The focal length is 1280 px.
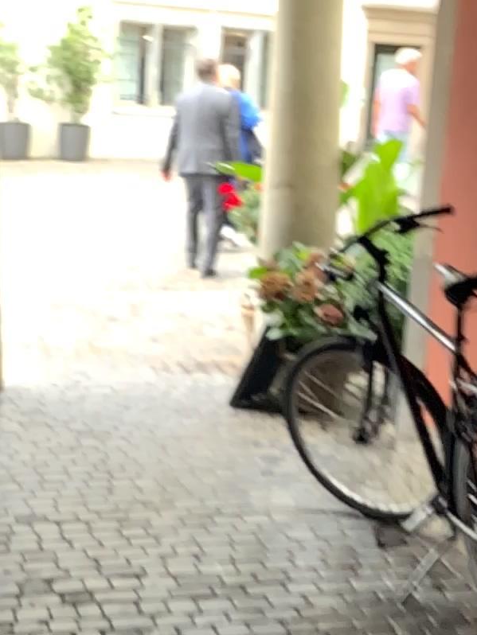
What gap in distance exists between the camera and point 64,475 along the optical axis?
15.7 feet

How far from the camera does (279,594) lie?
12.3 feet

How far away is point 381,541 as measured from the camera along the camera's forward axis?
14.1 feet

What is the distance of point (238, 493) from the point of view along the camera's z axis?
15.3ft
